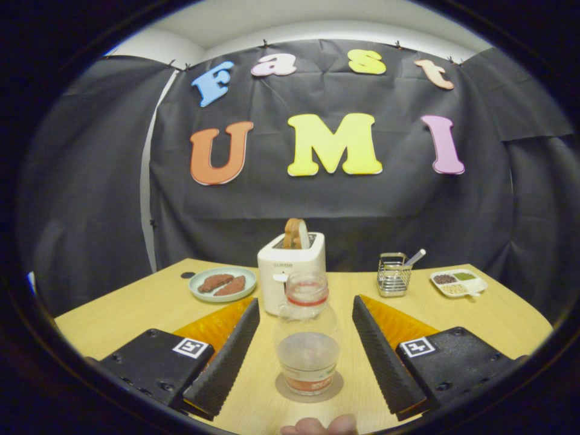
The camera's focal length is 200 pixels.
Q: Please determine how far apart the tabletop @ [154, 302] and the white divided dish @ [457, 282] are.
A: 83.8 centimeters
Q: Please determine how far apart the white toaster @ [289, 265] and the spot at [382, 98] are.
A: 81.2 centimeters
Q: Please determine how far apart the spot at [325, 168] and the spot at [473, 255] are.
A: 72.9 centimeters
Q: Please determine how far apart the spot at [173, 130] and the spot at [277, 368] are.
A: 123.9 centimeters
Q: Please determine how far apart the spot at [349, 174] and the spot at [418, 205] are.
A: 27.8 centimeters
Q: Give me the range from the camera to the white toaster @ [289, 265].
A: 34.8 centimeters
